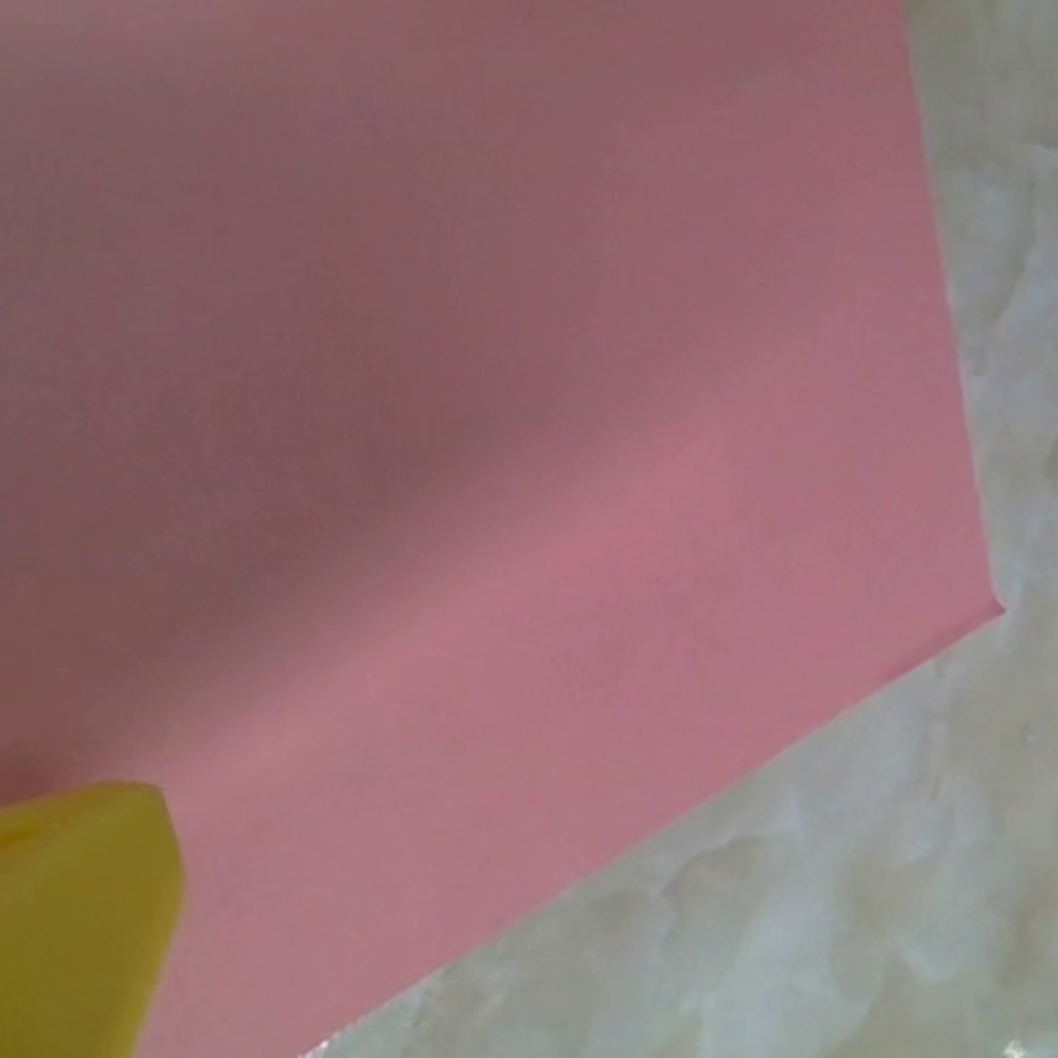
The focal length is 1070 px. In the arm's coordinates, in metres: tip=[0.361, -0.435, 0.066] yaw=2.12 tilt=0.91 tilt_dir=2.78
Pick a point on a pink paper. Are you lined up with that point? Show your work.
Pink paper: pixel (396, 418)
Spot straight below the gripper: (404, 754)
Error right in the image ≈ -0.003 m
Error up in the image ≈ 0.039 m
Image right, in the arm's axes = (cos(yaw), sin(yaw)) = (cos(2.12), sin(2.12)) = (-0.522, 0.853)
Image up, in the arm's axes = (-sin(yaw), cos(yaw)) = (-0.853, -0.522)
Move = error right · image right + error up · image up = -0.003 · (-0.522, 0.853) + 0.039 · (-0.853, -0.522) = (-0.032, -0.023) m
New position = tip + move = (0.361, -0.435) + (-0.032, -0.023) = (0.329, -0.458) m
Distance to move = √((-0.032)² + (-0.023)²) = 0.039 m
Lined up (within 0.02 m)? 0.039 ≥ 0.02, so no
